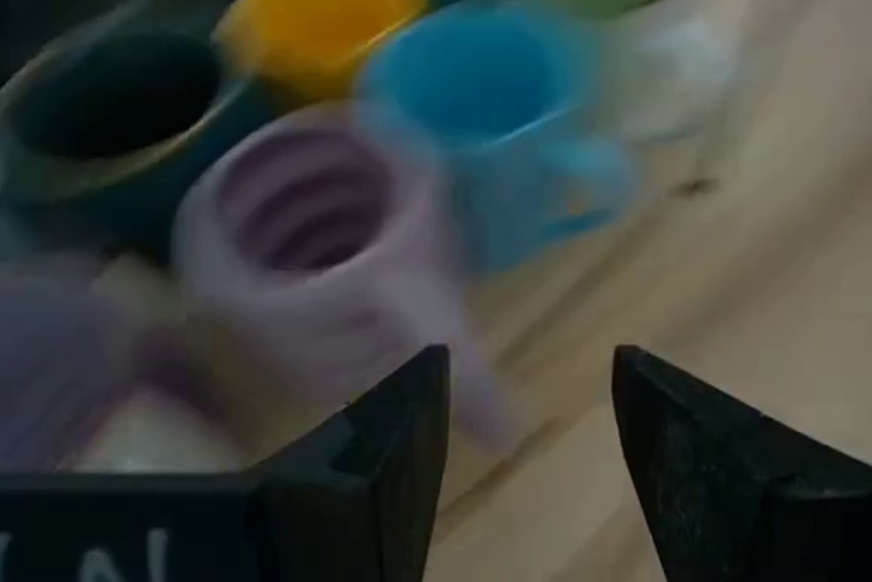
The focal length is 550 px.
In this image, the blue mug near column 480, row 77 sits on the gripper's left.
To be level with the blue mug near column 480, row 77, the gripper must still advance 17.0 cm.
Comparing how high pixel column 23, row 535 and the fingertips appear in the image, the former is lower.
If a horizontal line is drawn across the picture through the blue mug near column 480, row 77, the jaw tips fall below it.
